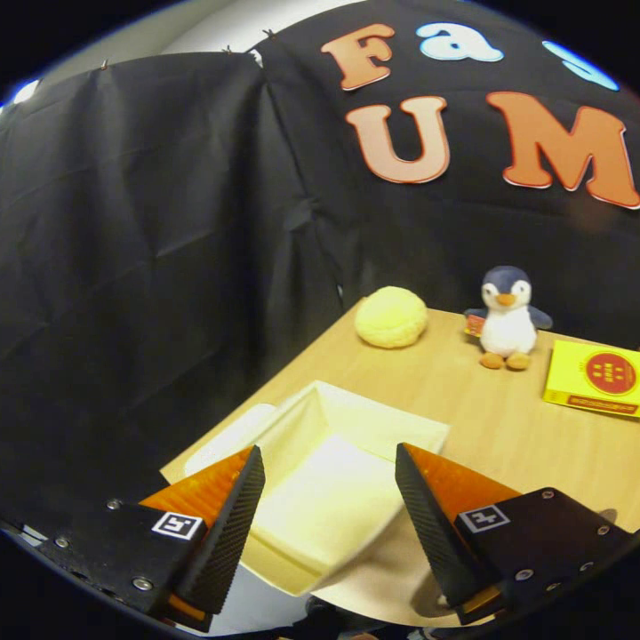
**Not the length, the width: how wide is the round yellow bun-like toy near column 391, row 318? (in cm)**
I'd say 15.9 cm.

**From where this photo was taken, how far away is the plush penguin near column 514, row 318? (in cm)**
50.5 cm or so.

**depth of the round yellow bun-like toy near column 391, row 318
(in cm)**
64.1 cm.

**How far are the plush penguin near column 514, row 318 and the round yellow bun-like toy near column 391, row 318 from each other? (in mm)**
Roughly 272 mm.

